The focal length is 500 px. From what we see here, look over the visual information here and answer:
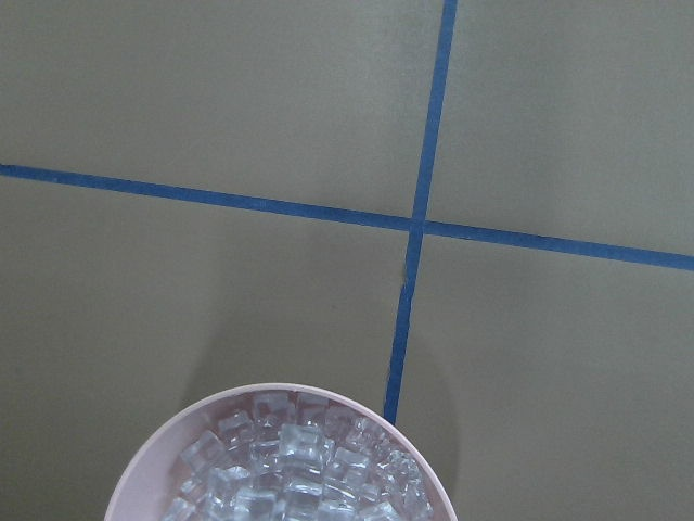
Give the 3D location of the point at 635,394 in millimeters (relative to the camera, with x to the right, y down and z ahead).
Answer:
(201, 95, 350)

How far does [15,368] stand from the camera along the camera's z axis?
1.287 feet

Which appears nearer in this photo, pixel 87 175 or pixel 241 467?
pixel 241 467

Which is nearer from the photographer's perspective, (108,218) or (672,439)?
(672,439)

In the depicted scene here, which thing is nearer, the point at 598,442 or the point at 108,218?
the point at 598,442

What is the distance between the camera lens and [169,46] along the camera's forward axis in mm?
403

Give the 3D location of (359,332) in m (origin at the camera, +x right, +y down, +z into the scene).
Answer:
(0.008, 0.054, 0.370)

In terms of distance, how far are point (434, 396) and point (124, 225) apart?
0.271m

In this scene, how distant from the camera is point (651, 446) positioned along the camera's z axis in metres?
0.346

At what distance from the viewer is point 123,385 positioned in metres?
0.384

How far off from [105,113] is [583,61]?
373mm

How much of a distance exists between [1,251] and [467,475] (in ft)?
1.311

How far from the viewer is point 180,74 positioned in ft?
1.313

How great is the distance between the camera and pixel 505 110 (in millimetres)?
374

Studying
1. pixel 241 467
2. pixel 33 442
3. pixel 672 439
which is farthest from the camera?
pixel 33 442

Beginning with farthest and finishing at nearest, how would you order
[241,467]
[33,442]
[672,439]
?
[33,442], [672,439], [241,467]

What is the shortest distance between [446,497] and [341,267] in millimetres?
175

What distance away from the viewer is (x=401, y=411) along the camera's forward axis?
363 millimetres

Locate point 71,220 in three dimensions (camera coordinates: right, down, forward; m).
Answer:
(-0.220, -0.030, 0.398)

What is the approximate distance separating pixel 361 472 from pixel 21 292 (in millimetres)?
301

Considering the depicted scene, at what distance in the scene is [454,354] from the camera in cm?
36.3

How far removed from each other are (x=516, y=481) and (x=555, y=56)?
310mm

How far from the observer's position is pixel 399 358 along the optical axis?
366mm
